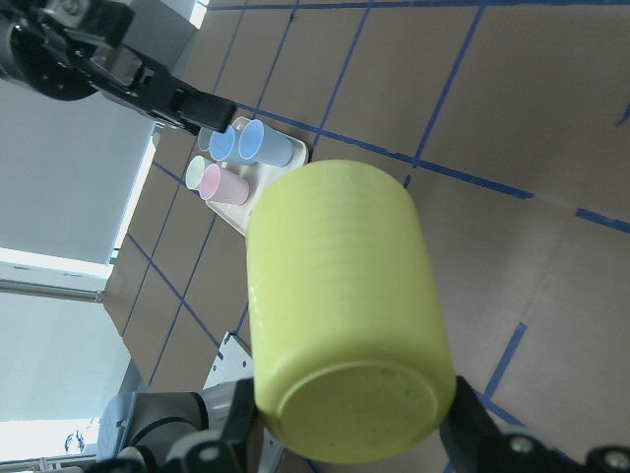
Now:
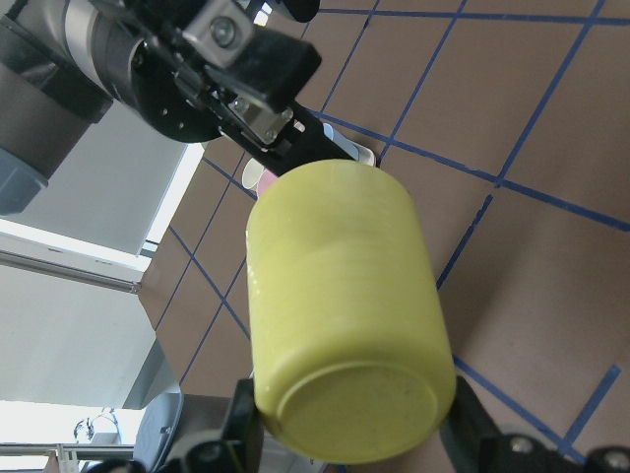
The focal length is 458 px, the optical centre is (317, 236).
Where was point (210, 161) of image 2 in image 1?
[159, 164]
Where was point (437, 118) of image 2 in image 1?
[359, 106]
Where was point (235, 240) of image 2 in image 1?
[189, 241]
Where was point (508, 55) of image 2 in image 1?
[417, 40]
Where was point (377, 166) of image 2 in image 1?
[310, 157]
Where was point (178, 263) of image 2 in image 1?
[138, 268]
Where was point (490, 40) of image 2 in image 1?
[401, 27]
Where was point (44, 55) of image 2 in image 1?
moved
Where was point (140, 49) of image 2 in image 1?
moved
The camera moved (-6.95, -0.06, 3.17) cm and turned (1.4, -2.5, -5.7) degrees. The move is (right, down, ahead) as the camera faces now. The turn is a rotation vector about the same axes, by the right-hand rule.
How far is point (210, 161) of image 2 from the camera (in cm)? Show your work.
Match in image 1: (159, 164)
Lens distortion: small
Without the rotation = (159, 164) rotated by (-1.4, 2.5, 5.7) degrees = (189, 162)
Parallax in x = 189 - 210 = -21 px
Pixels from centre = 189 - 317 = -128 px
Depth = (focal length · move right - pixels from centre · move ahead) / parallax = (458 · (-6.95) - (-128) · 3.17) / (-21) = (-3183.1 - (-405.76)) / (-21) = -2777.34 / (-21) = 132.3 cm
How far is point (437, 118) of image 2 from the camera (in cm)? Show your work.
Match in image 1: (359, 106)
Lens distortion: small
Without the rotation = (359, 106) rotated by (-1.4, 2.5, 5.7) degrees = (391, 123)
Parallax in x = 391 - 437 = -46 px
Pixels from centre = 391 - 317 = 74 px
Depth = (focal length · move right - pixels from centre · move ahead) / parallax = (458 · (-6.95) - 74 · 3.17) / (-46) = (-3183.1 - 234.58) / (-46) = -3417.68 / (-46) = 74.3 cm
